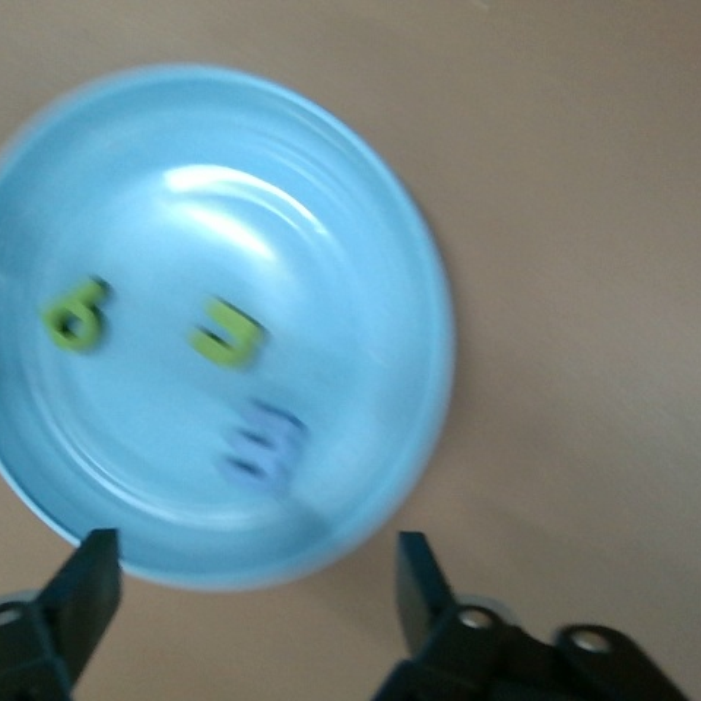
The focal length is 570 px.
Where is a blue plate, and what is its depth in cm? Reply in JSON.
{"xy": [202, 322], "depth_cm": 23.4}
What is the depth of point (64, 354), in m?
0.246
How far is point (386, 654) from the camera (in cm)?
24.5
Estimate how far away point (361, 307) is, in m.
0.217
